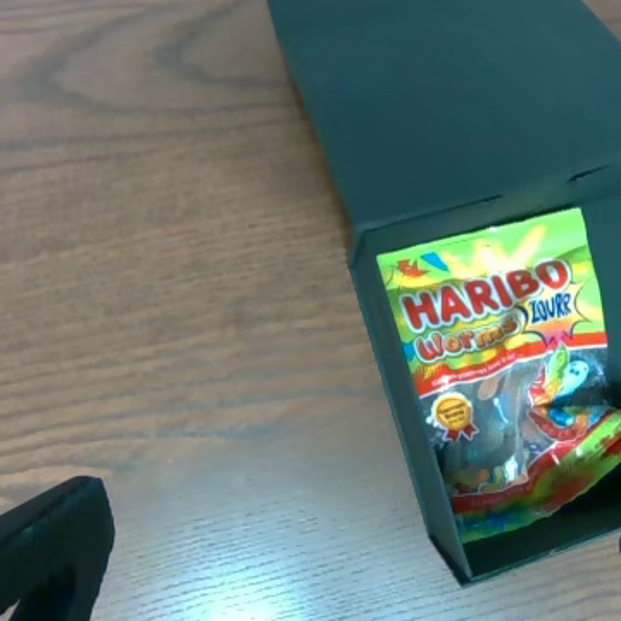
| fingertip plane to the box seen at <494, 119> | 25.9 cm |
| lateral correction for the box seen at <494, 119> | Right: 7.4 cm |
